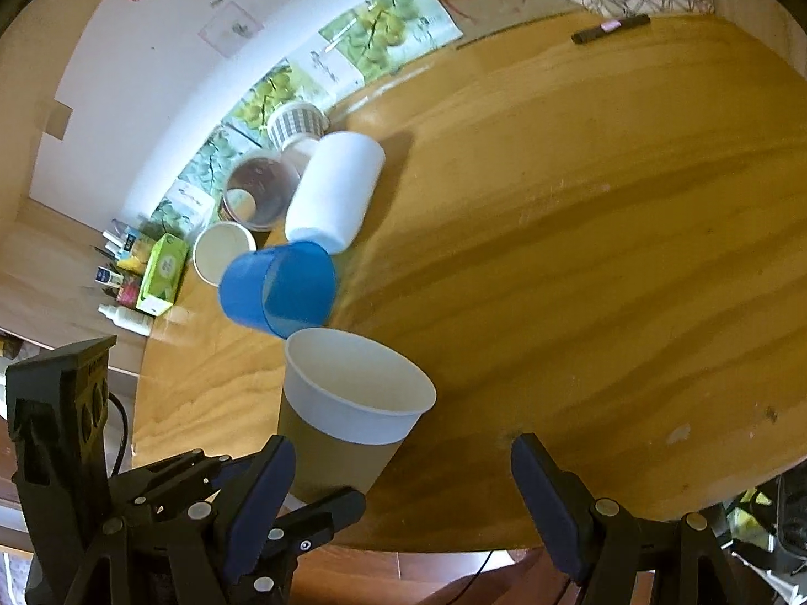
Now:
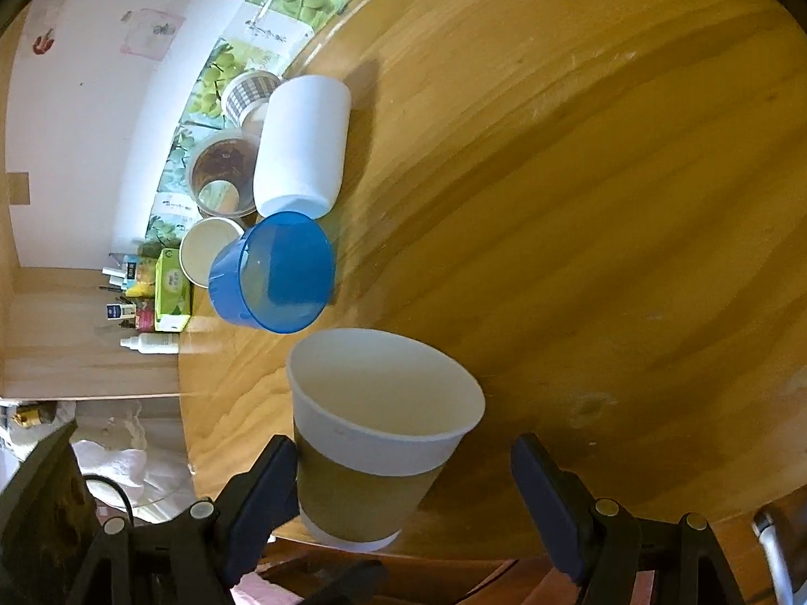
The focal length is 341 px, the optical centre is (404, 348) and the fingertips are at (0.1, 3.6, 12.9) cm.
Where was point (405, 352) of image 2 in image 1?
[384, 358]
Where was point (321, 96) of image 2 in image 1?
[362, 155]
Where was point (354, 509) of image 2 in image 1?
[320, 469]
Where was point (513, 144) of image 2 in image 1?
[500, 238]
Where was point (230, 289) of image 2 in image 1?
[249, 289]
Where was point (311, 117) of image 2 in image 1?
[350, 170]
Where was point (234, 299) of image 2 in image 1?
[246, 302]
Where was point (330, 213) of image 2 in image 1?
[344, 252]
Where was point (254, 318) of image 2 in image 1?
[266, 321]
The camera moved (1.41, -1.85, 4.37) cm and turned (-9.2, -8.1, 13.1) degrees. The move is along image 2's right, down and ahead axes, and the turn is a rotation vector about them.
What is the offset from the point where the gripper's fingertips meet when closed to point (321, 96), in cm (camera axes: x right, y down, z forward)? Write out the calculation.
Match in image 1: (362, 155)
Lens distortion: too large to triangulate
Depth by eye ~ 16.4 cm
Right of the camera ~ -5.2 cm
Down from the camera ~ -15.6 cm
Offset = (right, down, depth) - fingertips = (-5.2, -15.6, 16.4) - (0.1, 3.6, 12.9) = (-5.3, -19.2, 3.5) cm
If I closed now, would that point be between the fingertips? no
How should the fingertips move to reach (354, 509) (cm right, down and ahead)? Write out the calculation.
Match in image 1: (320, 469)
Lens distortion: small
Without the rotation = (320, 469) rotated by (9.2, 8.1, -13.1) degrees = (394, 418)
Disparity in y = 418 - 509 = -91 px
Pixels from centre = 418 - 348 = 70 px
Depth = (focal length * move down - pixels from centre * move ahead) / disparity = (341 * (-1.85) - 70 * 4.37) / (-91) = (-630.85 - 305.9) / (-91) = -936.75 / (-91) = 10.3 cm
Right of the camera ~ -1.7 cm
Down from the camera ~ 5.4 cm
Offset = (right, down, depth) - fingertips = (-1.7, 5.4, 10.3) - (0.1, 3.6, 12.9) = (-1.8, 1.8, -2.6) cm
If I closed now, would that point be between the fingertips? maybe
